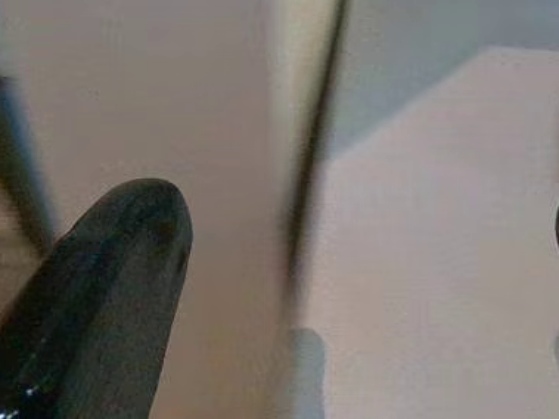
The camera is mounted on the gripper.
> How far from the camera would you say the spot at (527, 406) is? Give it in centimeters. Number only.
14.1
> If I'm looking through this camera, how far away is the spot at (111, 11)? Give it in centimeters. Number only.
17.2
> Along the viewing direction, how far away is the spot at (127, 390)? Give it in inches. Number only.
3.0
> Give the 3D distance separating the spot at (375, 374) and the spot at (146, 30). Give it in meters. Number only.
0.115
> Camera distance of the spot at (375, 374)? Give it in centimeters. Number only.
14.8
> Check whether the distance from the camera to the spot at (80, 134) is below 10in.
Yes
